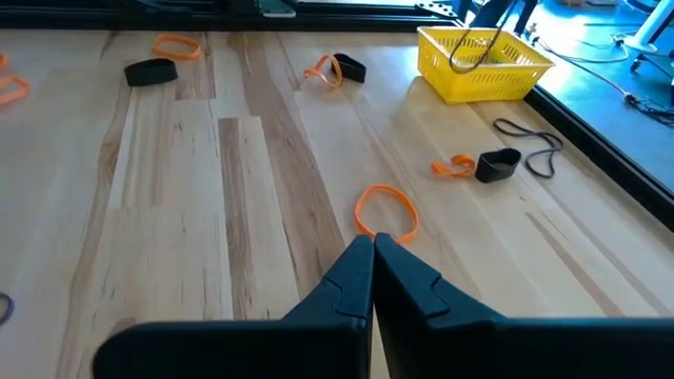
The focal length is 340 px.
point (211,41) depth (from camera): 47.9 centimetres
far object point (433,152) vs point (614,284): point (433,152)
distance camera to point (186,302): 22.3 centimetres
